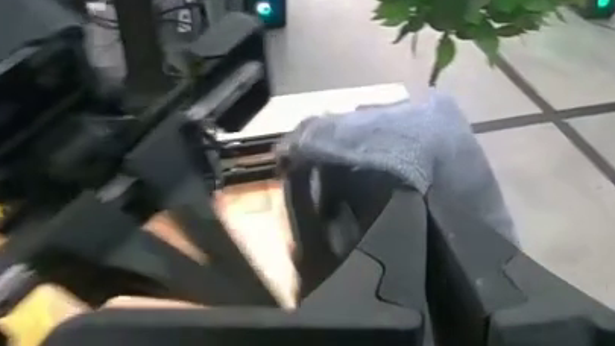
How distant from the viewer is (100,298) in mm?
227

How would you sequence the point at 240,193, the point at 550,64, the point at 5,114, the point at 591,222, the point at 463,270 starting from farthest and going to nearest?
the point at 550,64 > the point at 591,222 > the point at 240,193 > the point at 5,114 > the point at 463,270

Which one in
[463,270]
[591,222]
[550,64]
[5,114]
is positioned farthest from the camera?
[550,64]

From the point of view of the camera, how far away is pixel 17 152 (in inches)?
8.45

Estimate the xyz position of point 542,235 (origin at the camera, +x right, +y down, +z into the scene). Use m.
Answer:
(0.813, 0.219, 1.630)

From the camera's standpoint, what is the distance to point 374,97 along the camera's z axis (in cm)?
85.2

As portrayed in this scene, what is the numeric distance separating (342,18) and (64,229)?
2796 mm

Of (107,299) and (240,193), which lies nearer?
(107,299)

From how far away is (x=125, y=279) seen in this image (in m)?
0.213

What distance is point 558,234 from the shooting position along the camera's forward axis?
5.340 ft

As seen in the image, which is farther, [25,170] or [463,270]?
[25,170]

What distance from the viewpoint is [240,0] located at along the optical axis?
2544mm

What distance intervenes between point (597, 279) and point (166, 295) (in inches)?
64.36

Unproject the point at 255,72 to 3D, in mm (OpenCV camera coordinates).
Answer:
(-27, -55, 267)

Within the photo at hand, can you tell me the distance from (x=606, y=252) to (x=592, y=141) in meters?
0.640

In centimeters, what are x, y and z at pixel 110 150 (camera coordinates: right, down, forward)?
(-8.6, -1.0, 22.9)

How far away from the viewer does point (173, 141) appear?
0.742 feet

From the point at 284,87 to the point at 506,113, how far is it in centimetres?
102.9

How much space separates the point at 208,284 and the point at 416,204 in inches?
5.33

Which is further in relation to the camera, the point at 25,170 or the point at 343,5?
the point at 343,5

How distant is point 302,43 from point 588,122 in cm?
147.8

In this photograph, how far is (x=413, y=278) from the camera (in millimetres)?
67

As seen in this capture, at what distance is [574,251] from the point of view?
1.577 metres
